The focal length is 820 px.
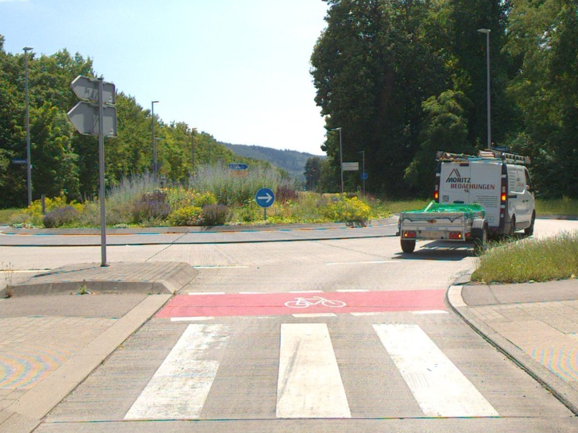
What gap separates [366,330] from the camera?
342 inches

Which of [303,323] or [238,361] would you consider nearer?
[238,361]

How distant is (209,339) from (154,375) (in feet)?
5.13

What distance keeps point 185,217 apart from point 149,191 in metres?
6.47

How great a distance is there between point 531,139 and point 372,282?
4090 cm

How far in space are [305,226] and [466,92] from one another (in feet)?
188

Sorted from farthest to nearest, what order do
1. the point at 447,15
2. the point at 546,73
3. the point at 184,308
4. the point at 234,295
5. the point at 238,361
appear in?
the point at 447,15, the point at 546,73, the point at 234,295, the point at 184,308, the point at 238,361

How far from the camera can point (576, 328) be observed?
8166mm

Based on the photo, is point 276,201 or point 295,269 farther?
point 276,201

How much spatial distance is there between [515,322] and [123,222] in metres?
17.5

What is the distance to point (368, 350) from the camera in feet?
25.0

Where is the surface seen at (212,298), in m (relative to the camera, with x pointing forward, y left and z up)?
(11.08, 1.02, -1.04)

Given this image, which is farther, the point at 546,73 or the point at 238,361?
the point at 546,73

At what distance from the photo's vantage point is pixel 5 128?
7261 cm

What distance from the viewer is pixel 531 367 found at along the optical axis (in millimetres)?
6710

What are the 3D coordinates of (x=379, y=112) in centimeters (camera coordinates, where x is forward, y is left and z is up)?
(7833, -871, 957)

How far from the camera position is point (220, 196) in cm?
2852

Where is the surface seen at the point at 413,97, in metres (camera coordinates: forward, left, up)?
(70.62, -10.78, 9.84)

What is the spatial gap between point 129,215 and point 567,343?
19.2 m

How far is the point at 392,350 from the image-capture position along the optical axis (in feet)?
25.0

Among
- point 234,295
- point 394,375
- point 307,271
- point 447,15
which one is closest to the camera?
point 394,375

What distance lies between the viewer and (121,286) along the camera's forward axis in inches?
453

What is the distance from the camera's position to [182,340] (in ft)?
27.0
